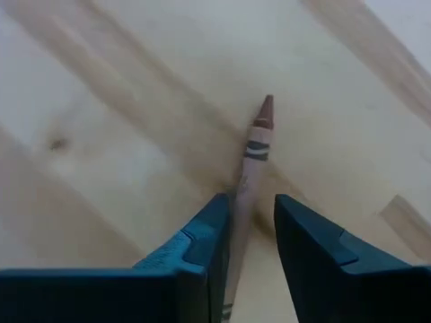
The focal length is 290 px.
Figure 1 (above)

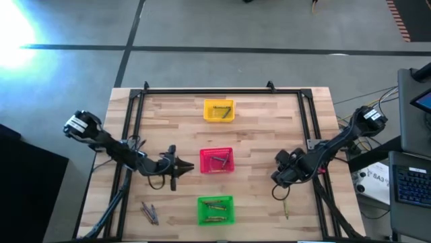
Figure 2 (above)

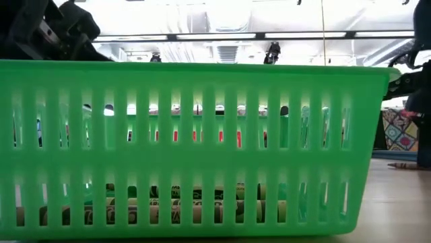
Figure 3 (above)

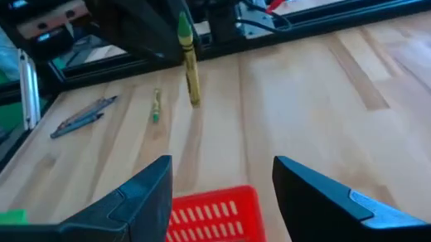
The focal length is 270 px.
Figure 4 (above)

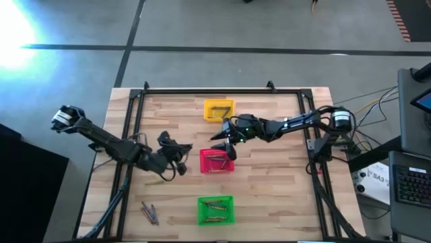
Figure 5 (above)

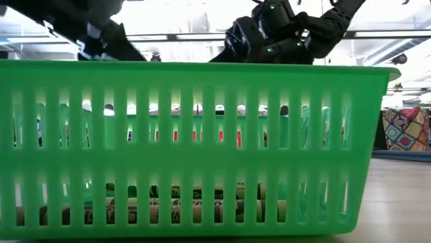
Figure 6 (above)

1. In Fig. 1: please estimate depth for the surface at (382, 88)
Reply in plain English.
The z-distance from the camera to the surface at (382, 88) is 113 millimeters.
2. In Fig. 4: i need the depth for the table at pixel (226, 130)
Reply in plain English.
The depth at the table at pixel (226, 130) is 343 millimeters.
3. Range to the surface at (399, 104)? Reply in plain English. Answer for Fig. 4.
The distance between the lens and the surface at (399, 104) is 307 millimeters.
